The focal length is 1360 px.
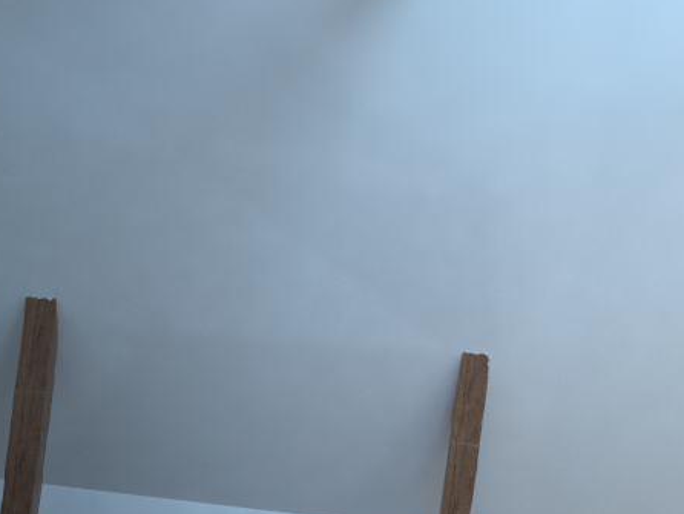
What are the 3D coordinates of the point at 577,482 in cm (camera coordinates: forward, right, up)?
(732, 129, -123)

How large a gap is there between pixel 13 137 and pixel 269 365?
1.67 metres

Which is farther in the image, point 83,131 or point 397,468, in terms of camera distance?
point 397,468

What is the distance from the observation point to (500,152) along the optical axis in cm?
645

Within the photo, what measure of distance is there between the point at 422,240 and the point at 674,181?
49.4 inches

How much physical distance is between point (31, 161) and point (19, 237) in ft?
1.40

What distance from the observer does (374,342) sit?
704 centimetres

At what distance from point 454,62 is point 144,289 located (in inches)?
78.2

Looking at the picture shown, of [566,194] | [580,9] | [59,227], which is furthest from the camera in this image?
[59,227]

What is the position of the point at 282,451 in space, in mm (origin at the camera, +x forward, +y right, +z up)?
(7441, -321, -1060)

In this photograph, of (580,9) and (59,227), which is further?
(59,227)

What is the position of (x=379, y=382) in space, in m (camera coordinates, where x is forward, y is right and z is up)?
(7.16, 0.20, -0.66)

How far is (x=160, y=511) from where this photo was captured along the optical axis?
25.2 ft

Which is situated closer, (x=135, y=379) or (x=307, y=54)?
(x=307, y=54)

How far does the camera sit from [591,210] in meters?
6.54

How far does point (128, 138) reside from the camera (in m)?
6.66

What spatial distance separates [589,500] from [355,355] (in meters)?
1.57

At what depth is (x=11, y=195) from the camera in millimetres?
6882

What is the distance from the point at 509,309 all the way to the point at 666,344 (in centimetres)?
83

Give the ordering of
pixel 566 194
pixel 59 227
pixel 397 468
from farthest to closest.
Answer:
1. pixel 397 468
2. pixel 59 227
3. pixel 566 194

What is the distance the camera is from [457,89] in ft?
20.8

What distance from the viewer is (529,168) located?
647 cm

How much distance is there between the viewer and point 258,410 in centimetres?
733
